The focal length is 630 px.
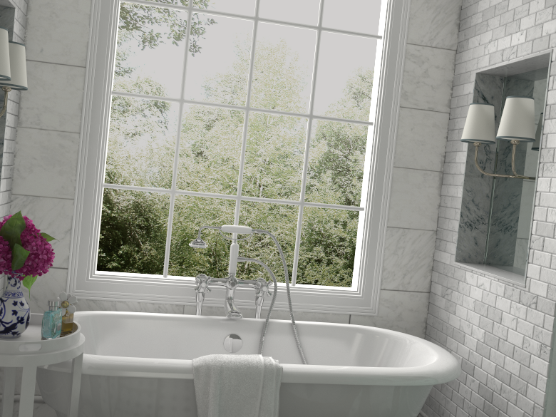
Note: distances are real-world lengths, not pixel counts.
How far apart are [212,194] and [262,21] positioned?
105 cm

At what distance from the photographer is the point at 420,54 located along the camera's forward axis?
150 inches

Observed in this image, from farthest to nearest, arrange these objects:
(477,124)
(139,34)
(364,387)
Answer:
1. (139,34)
2. (477,124)
3. (364,387)

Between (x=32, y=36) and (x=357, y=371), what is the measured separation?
2414 millimetres

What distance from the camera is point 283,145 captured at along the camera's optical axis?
8878mm

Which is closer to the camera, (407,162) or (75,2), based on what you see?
(75,2)

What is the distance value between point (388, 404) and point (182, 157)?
20.5ft

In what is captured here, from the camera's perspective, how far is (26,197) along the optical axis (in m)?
3.43

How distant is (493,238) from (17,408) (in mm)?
2832

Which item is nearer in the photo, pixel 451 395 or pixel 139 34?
pixel 451 395

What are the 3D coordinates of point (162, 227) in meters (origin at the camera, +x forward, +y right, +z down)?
(8.63, -1.57, 0.26)

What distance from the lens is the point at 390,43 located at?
3.77m

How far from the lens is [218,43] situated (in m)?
8.60

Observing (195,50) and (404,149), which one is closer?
(404,149)

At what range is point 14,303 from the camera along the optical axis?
7.55 ft

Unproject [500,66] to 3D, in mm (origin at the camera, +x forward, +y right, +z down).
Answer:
(3351, 1184, -754)

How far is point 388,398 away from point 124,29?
271 inches

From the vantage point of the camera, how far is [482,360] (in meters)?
3.29

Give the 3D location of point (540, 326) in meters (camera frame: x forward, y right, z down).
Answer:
(2.83, 1.17, 0.52)

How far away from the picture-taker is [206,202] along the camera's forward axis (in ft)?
28.6

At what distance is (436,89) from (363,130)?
526 cm

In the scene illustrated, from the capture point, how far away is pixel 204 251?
876cm

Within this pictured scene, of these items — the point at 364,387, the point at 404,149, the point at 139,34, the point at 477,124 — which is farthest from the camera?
the point at 139,34
